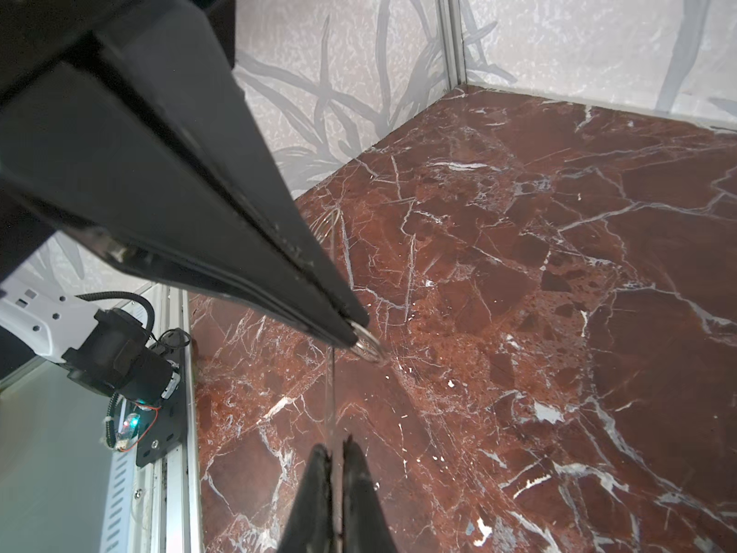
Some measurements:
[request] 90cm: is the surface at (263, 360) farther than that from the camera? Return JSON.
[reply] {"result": false}
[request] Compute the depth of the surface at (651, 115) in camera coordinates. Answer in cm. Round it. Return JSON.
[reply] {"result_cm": 46}
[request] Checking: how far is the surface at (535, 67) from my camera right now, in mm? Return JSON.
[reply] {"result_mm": 598}
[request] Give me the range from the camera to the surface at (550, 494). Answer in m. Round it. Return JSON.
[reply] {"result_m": 0.25}
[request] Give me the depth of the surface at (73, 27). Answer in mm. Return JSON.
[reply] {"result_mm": 46}
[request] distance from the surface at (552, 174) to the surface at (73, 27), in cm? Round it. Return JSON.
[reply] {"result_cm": 50}
